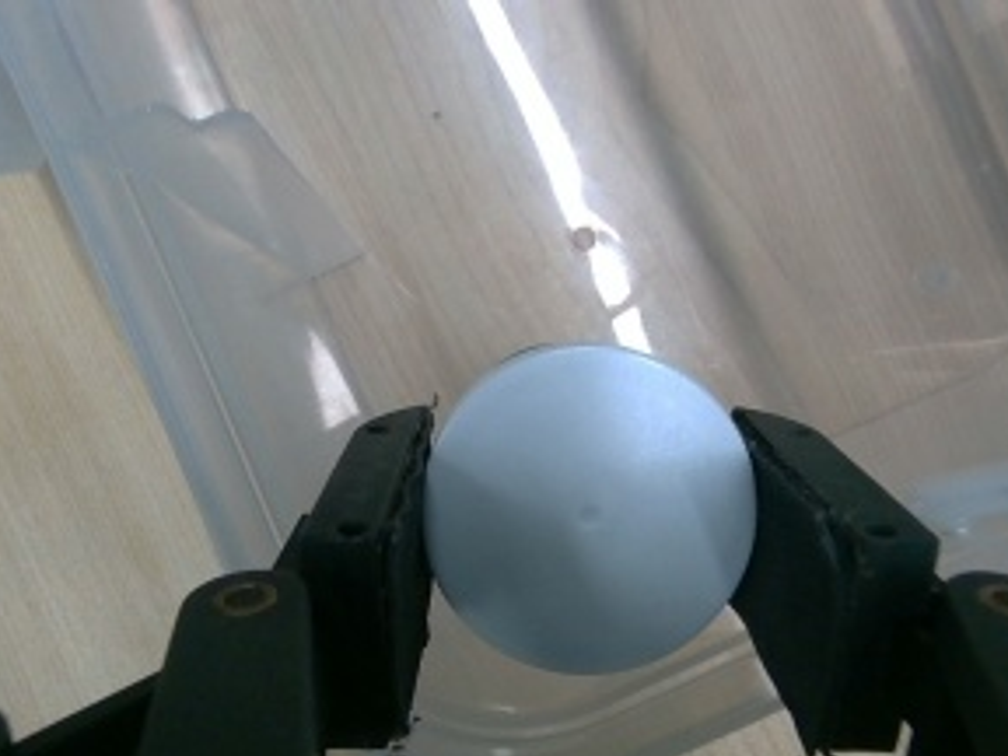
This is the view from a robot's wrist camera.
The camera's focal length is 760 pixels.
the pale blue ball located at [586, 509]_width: 37 mm
